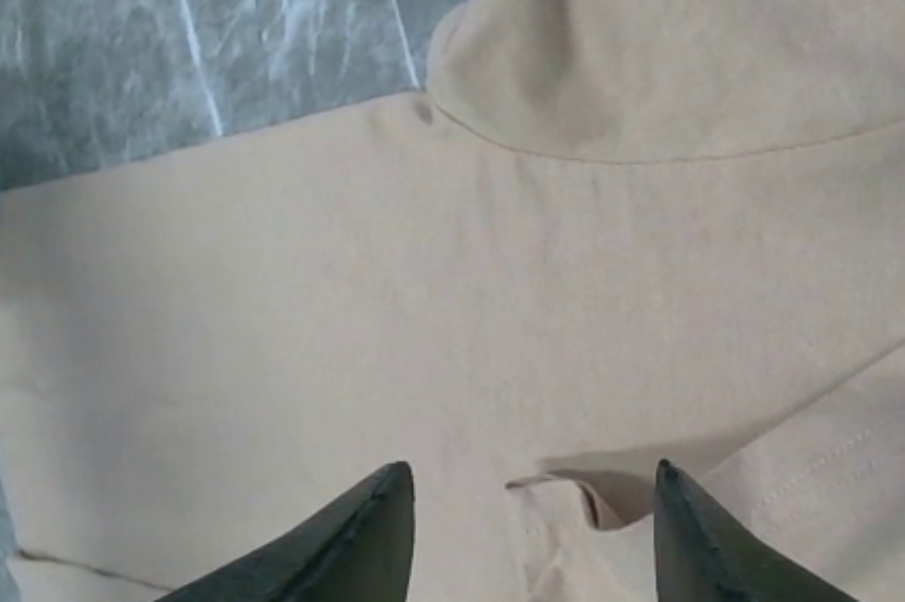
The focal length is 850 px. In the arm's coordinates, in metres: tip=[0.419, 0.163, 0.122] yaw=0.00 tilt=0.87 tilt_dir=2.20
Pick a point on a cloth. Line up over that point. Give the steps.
Cloth: at (756, 118)
Going straight down, the gripper lands at: (769, 381)
Gap right in the picture ~ -0.007 m
Gap up in the picture ~ 0.070 m
Picture right, in the arm's axes = (cos(yaw), sin(yaw)) = (cos(0.00), sin(0.00)) = (1.000, 0.000)
Picture up, in the arm's axes = (-sin(yaw), cos(yaw)) = (0.000, 1.000)
Move = gap right * picture right + gap up * picture up = -0.007 * (1.000, 0.000) + 0.070 * (0.000, 1.000) = (-0.007, 0.070) m
New position = tip + move = (0.419, 0.163) + (-0.007, 0.070) = (0.412, 0.233) m
Length of the move = sqrt((-0.007)**2 + 0.070**2) = 0.070 m
Lined up before moving (within 0.02 m)? 0.070 >= 0.02, so no
